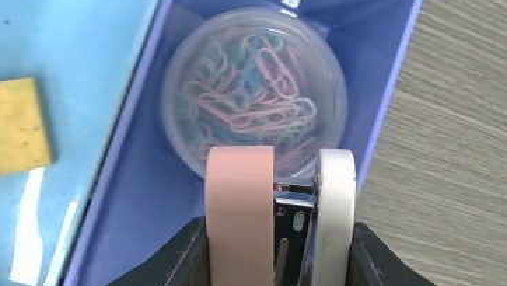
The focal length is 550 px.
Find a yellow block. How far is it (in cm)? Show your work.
Pixel: (6, 108)
Endpoints: (0, 81), (20, 172)
Size in the image = sqrt((20 - 0)^2 + (172 - 81)^2) = 93 px
Physical size ≈ 3.2 cm
Distance = focal length * physical size / size in the image = 550 * 3.2 / 93 = 18.9 cm
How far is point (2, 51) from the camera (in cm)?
20.1
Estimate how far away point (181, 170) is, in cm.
22.2
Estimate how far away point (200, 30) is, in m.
0.17
